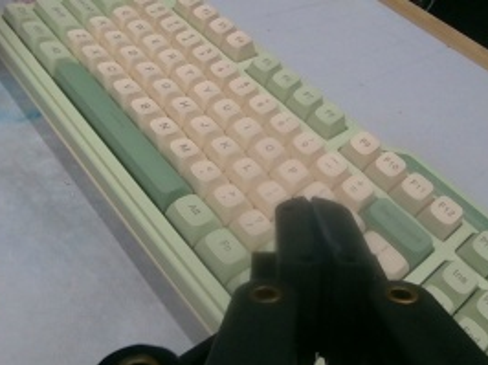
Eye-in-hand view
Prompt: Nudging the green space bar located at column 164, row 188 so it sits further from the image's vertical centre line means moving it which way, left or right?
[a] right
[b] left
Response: [b] left

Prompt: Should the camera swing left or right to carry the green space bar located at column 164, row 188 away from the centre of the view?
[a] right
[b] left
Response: [a] right

